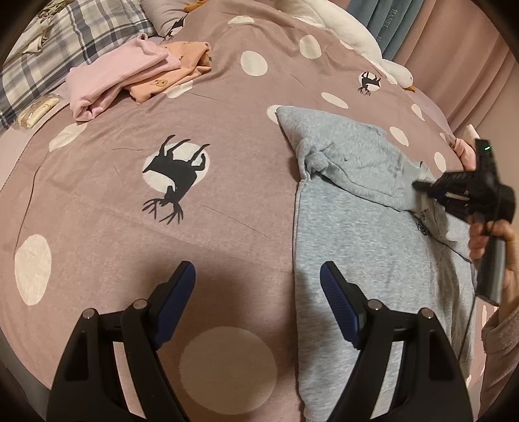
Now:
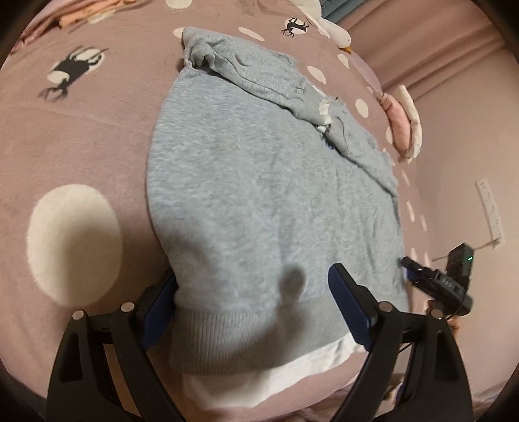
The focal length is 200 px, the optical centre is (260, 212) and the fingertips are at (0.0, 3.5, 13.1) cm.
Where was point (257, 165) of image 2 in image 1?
[376, 285]
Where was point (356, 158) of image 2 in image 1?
[444, 238]
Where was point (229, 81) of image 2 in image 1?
[341, 189]
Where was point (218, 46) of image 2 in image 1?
[328, 151]
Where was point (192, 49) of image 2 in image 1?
[307, 159]
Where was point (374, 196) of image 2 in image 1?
[457, 272]
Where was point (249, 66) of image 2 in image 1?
[352, 159]
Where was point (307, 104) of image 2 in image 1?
[406, 190]
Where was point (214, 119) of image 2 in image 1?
[342, 245]
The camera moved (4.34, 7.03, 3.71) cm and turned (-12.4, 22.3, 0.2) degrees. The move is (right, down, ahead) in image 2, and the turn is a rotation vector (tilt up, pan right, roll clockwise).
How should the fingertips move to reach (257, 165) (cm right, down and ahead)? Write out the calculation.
Match in image 1: (376, 285)
Lens distortion: too large to triangulate
Estimated depth ≈ 16.0 cm
Right of the camera = (x - centre x) × depth / focal length = (257 - 260) × 16.0 / 200 = -0.2 cm
Down from the camera = (y - centre y) × depth / focal length = (165 - 212) × 16.0 / 200 = -3.8 cm
Offset = (right, down, depth) - fingertips = (-0.2, -3.8, 16.0) - (0.0, 3.5, 13.1) = (-0.2, -7.3, 2.9) cm
Is that point where the fingertips would close? no
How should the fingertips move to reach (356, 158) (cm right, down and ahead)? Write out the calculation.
Match in image 1: (444, 238)
Lens distortion: too large to triangulate
Estimated depth ≈ 29.5 cm
Right of the camera ≈ 15.9 cm
Down from the camera ≈ -8.8 cm
Offset = (right, down, depth) - fingertips = (15.9, -8.8, 29.5) - (0.0, 3.5, 13.1) = (15.9, -12.3, 16.4) cm
Is that point where the fingertips would close? no
